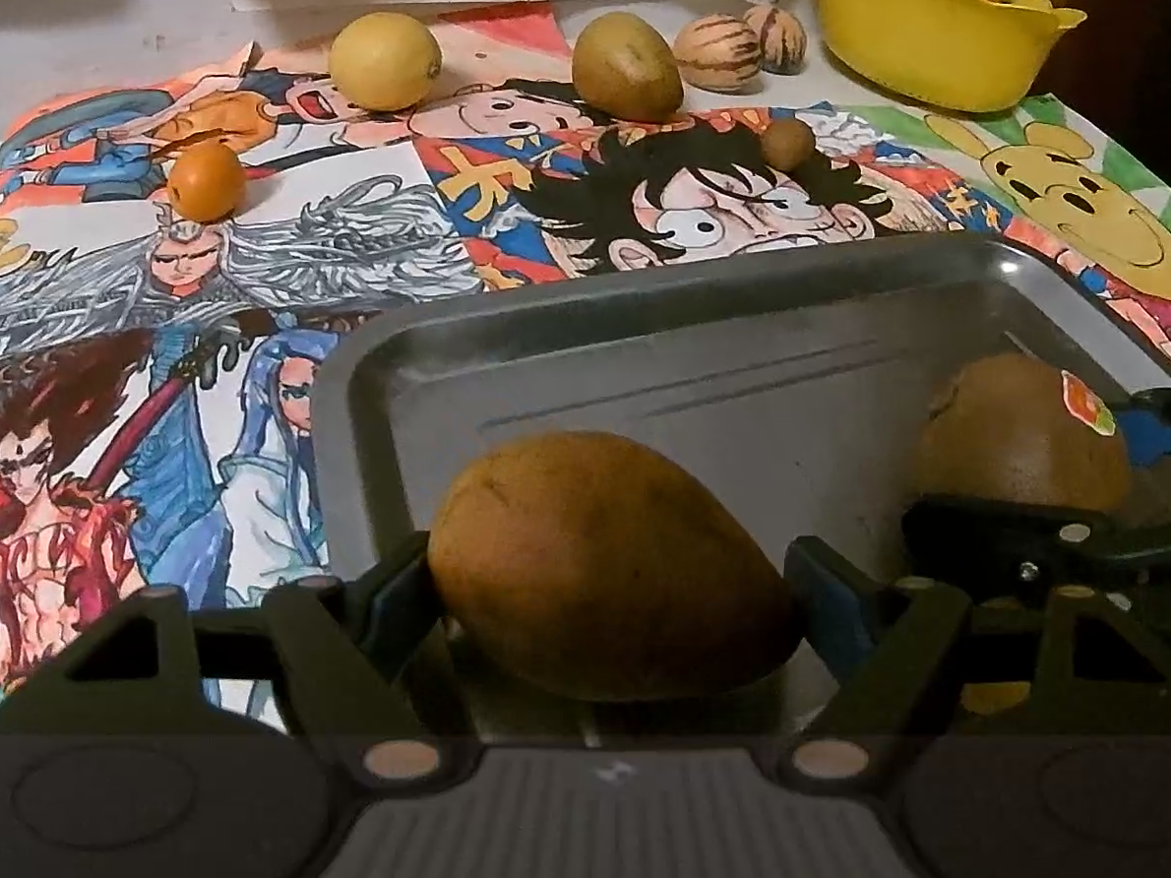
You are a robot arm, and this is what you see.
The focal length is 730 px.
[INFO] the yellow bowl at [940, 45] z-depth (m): 0.41
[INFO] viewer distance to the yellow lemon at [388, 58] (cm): 34
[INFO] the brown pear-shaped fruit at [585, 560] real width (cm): 6
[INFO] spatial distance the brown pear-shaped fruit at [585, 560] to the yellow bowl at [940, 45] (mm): 443
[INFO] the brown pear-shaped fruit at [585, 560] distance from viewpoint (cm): 12
